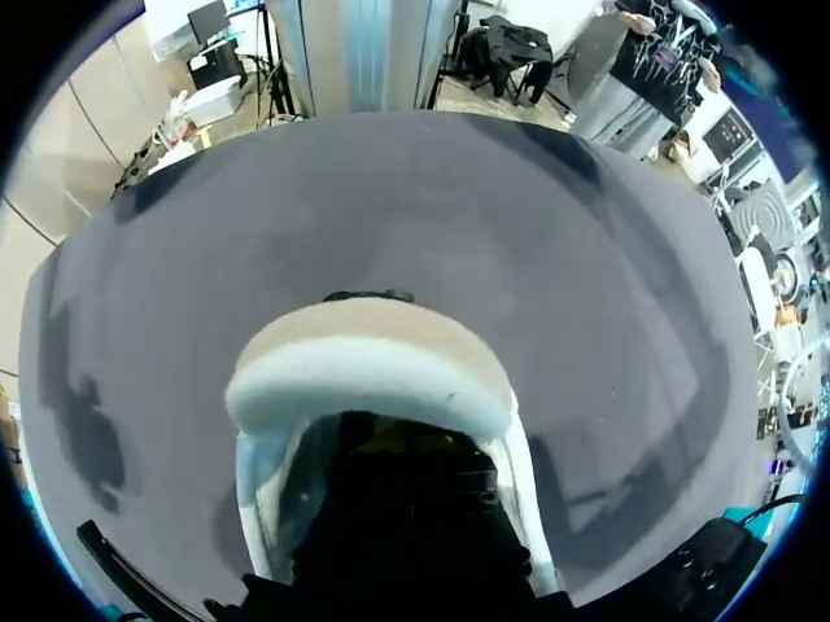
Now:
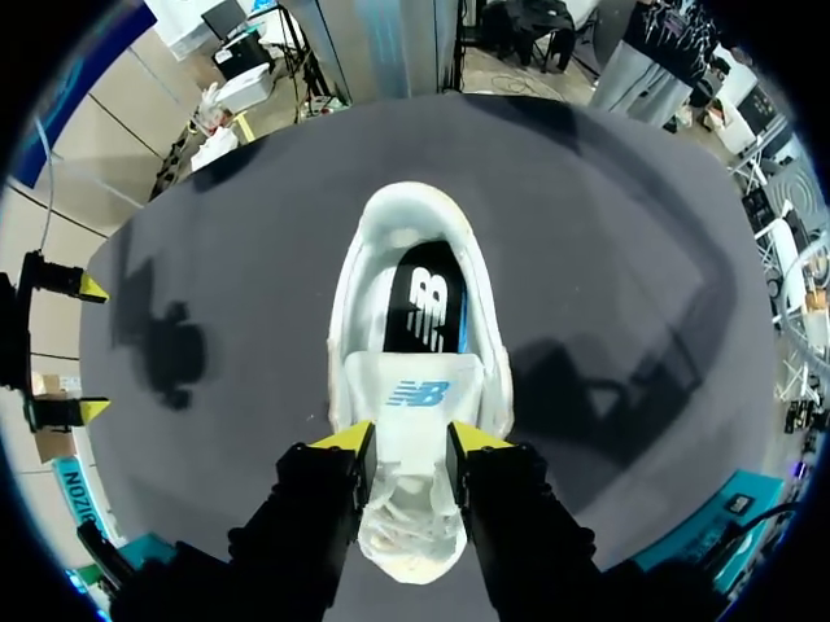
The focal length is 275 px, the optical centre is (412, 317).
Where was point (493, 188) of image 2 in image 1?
[513, 251]
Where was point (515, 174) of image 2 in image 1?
[539, 230]
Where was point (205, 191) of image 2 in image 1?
[124, 221]
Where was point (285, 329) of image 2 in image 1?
[211, 459]
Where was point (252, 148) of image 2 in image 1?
[182, 166]
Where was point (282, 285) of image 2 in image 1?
[199, 391]
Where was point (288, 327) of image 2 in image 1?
[214, 456]
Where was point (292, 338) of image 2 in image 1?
[222, 474]
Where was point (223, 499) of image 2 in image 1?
out of view
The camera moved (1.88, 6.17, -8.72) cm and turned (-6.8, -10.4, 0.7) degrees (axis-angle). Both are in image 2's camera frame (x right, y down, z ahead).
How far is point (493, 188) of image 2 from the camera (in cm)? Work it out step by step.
Same point in image 1: (513, 251)
Lens distortion: too large to triangulate
Depth: about 24.1 cm
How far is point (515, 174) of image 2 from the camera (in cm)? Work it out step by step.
Same point in image 1: (539, 230)
Lens distortion: too large to triangulate
Depth: about 24.2 cm
